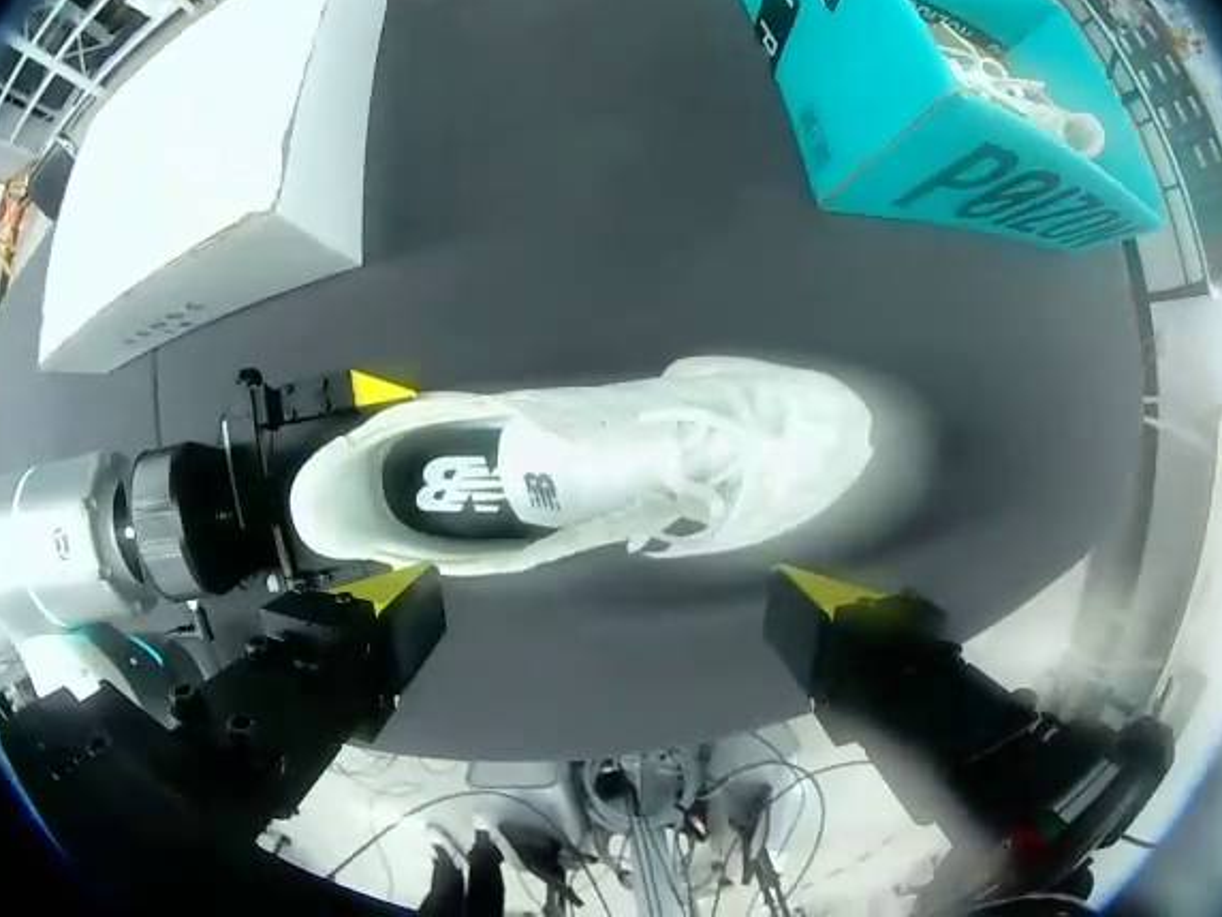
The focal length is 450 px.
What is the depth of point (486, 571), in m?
0.18
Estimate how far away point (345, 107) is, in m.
0.21
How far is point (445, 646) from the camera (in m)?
0.27
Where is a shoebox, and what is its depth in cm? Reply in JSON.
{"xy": [904, 142], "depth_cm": 16.8}
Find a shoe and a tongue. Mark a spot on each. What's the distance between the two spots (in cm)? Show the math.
Shoe: pixel (714, 456), depth: about 18.3 cm
Tongue: pixel (571, 473), depth: about 18.6 cm
Gap across the image: about 6.0 cm
Depth gap = 18.6 - 18.3 = 0.3 cm
Distance = sqrt(gap across the image^2 + depth gap^2) = sqrt(6.0^2 + 0.3^2) = 6.0 cm
